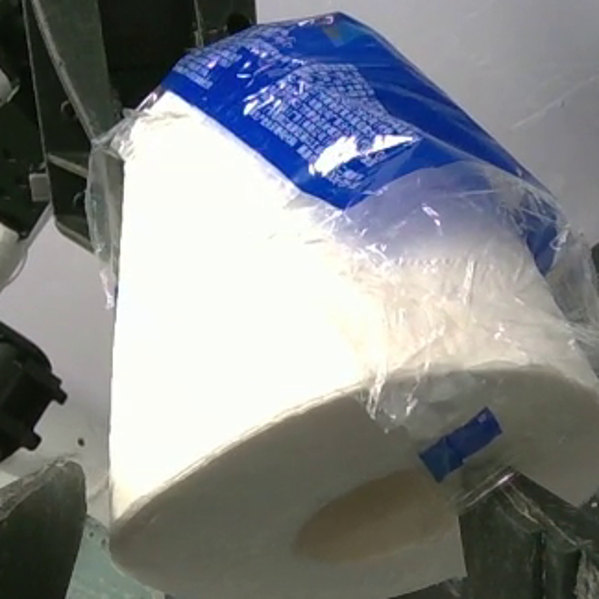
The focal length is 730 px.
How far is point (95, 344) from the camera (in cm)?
88.9
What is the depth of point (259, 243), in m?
0.128
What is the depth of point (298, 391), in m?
0.111
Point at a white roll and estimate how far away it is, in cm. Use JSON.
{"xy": [265, 496], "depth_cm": 12.9}
